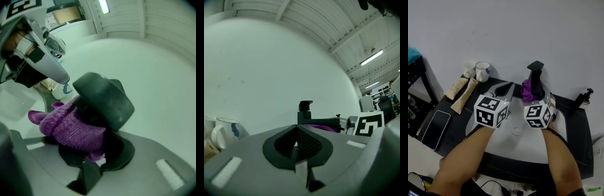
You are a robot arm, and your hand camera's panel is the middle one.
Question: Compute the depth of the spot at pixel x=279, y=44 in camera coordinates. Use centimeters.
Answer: Approximately 36.4 cm

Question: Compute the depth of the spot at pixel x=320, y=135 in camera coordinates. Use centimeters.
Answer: Approximately 7.1 cm

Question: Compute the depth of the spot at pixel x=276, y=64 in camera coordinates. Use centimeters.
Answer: Approximately 28.6 cm

